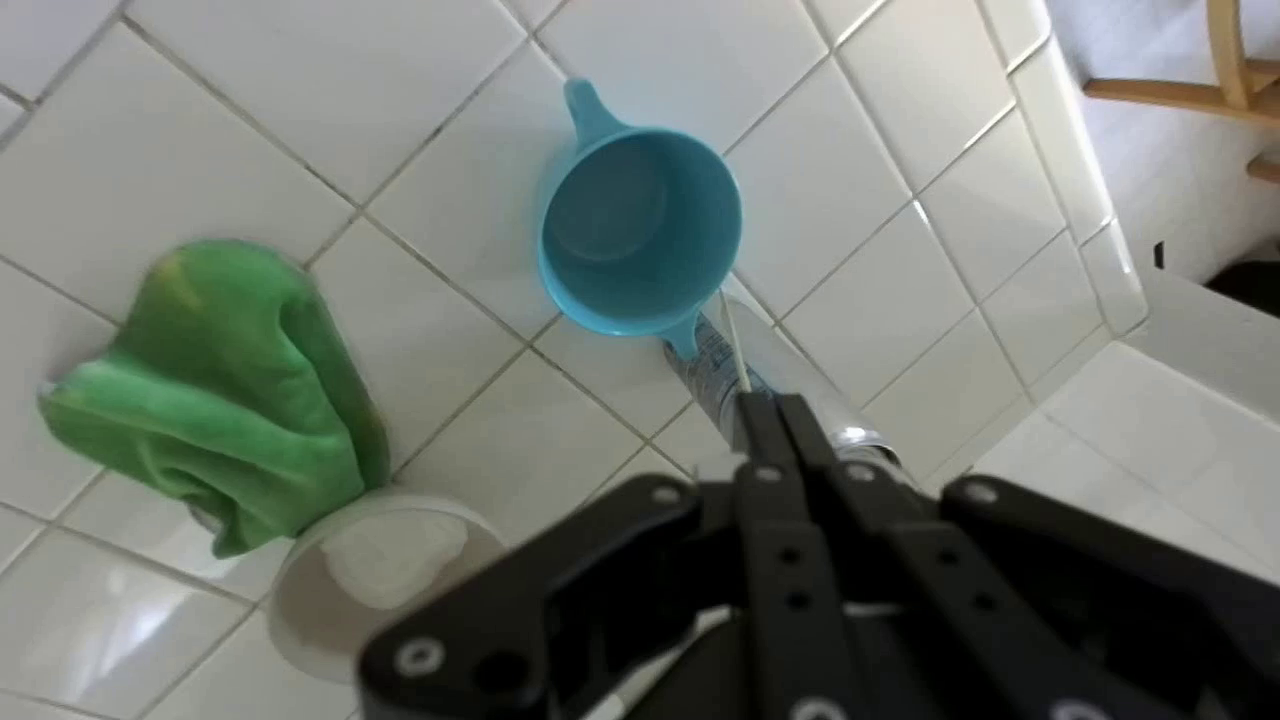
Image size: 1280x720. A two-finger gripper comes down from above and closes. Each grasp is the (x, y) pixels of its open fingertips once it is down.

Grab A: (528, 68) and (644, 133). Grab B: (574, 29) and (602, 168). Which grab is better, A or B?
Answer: B

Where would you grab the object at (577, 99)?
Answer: [[571, 54], [586, 165]]

